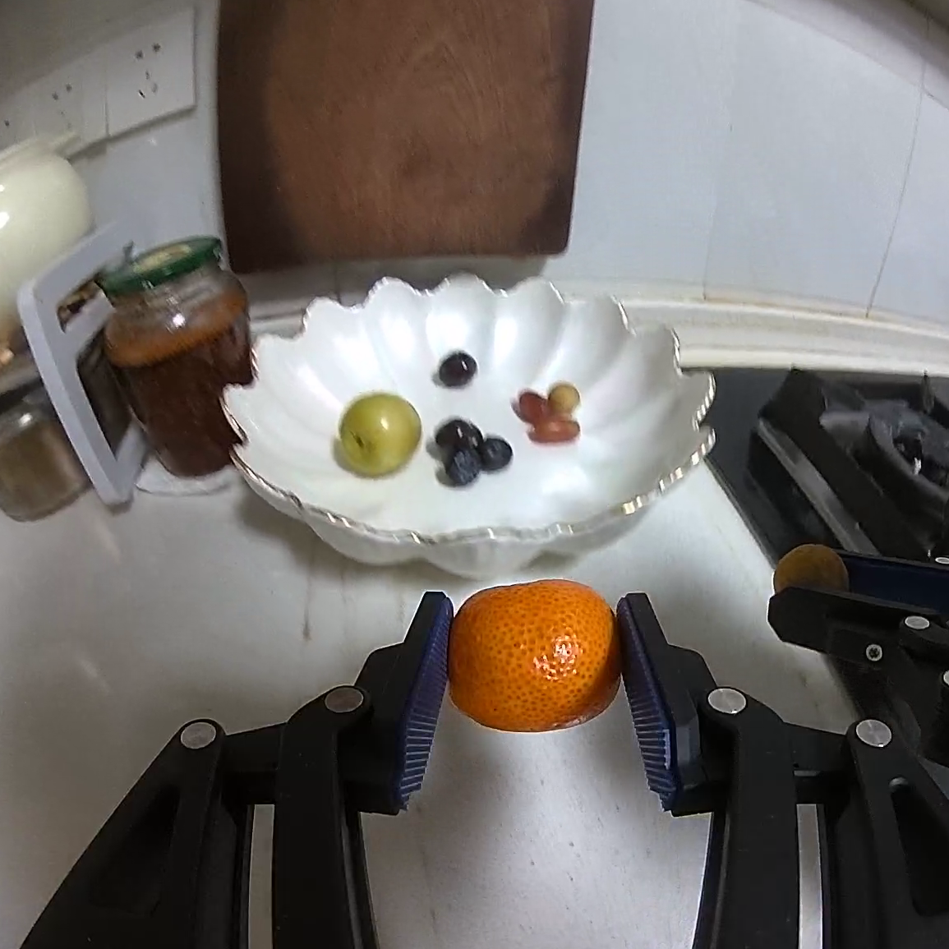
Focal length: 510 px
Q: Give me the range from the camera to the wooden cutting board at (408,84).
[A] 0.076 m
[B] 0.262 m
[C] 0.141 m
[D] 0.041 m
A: [B]
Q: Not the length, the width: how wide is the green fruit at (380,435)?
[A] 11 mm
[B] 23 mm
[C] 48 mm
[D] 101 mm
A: [C]
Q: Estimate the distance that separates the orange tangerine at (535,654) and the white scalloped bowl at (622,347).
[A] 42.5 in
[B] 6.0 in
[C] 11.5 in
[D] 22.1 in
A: [C]
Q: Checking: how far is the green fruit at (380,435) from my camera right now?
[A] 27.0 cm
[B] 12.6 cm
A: [A]
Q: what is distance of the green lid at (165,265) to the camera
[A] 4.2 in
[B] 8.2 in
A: [B]
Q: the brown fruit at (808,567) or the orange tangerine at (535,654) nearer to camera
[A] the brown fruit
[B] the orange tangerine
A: [B]
